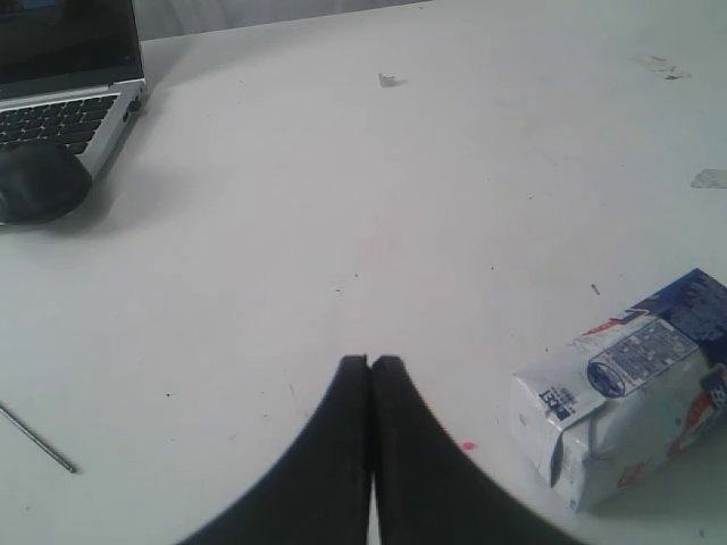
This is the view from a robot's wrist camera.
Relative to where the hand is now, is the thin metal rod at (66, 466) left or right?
left
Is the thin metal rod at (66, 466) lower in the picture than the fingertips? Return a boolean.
True
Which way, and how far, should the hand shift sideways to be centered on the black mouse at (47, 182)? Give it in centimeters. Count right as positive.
-22
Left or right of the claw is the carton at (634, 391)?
right
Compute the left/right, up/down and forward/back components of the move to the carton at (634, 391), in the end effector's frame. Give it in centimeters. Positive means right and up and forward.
(9, -4, 6)
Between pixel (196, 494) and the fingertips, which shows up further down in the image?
Pixel (196, 494)
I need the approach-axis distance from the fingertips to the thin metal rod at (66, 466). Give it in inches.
4
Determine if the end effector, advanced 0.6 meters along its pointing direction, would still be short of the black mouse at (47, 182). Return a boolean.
False
